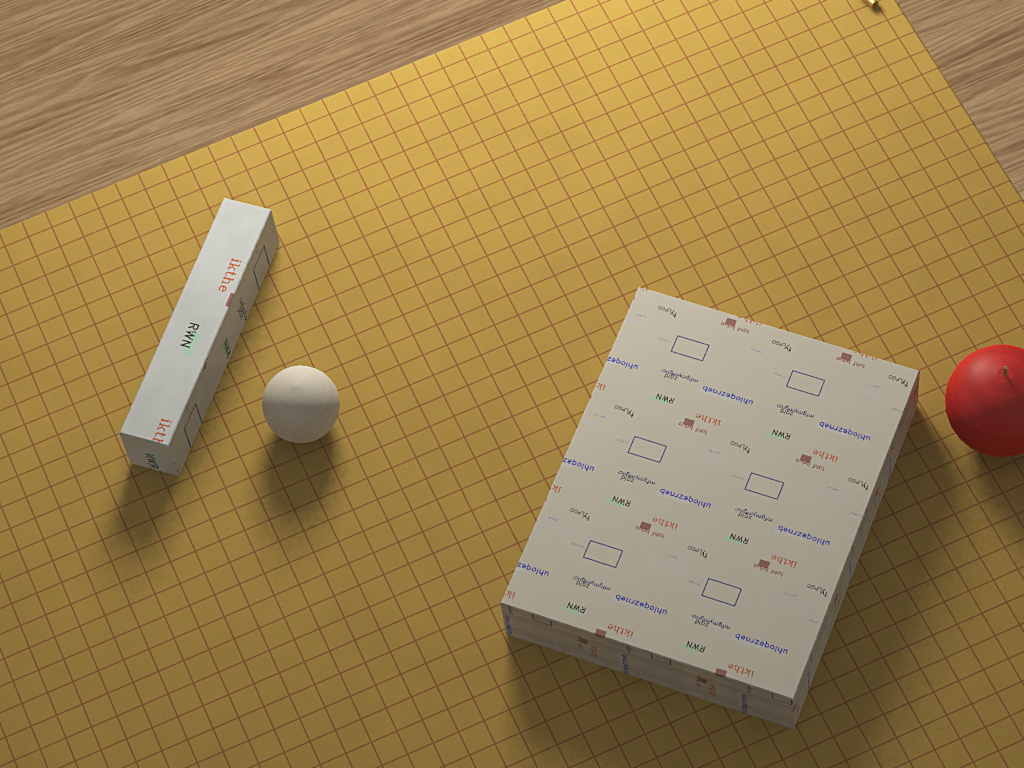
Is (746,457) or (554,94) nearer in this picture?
(746,457)

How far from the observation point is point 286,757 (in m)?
2.13

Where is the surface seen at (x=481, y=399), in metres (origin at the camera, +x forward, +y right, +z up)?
(2.259, -0.022, -0.011)

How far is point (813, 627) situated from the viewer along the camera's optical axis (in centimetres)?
209.8

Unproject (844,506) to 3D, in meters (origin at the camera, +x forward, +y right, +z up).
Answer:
(2.140, 0.222, -0.082)

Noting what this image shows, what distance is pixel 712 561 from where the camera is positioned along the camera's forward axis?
2128 millimetres

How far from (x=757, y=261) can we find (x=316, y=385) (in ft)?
1.10

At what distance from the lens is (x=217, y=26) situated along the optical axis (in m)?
3.28

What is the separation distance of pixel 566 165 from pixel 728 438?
11.28 inches

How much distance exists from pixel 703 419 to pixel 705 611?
14.4 cm

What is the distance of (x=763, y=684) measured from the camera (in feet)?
6.83

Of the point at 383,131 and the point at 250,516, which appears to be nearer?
the point at 250,516

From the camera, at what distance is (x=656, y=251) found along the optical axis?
2308 millimetres

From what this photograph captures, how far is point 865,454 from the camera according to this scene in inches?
84.97

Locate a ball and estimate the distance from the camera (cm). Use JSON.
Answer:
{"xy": [300, 404], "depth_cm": 220.9}

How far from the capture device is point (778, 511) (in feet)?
7.03

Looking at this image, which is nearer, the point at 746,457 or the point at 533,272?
the point at 746,457

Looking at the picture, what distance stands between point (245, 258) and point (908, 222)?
47.6 cm
